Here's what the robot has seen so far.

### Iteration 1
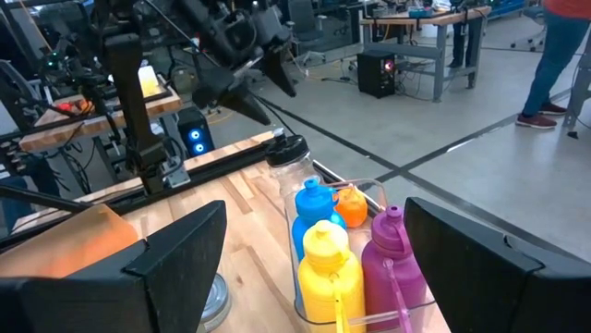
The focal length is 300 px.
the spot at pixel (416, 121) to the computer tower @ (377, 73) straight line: 0.8 m

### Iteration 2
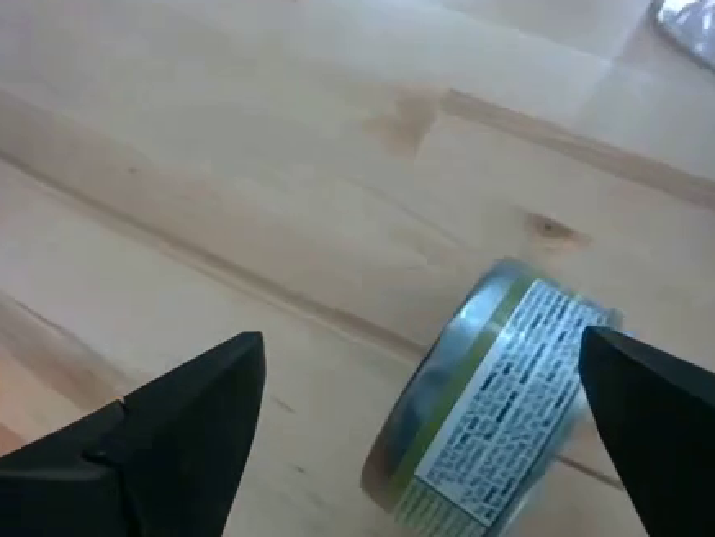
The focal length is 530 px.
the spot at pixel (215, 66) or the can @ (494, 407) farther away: the spot at pixel (215, 66)
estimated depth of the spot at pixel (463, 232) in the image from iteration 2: 0.2 m
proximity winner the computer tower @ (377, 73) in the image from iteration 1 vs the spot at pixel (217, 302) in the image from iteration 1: the spot at pixel (217, 302) in the image from iteration 1
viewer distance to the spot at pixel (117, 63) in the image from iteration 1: 0.6 m
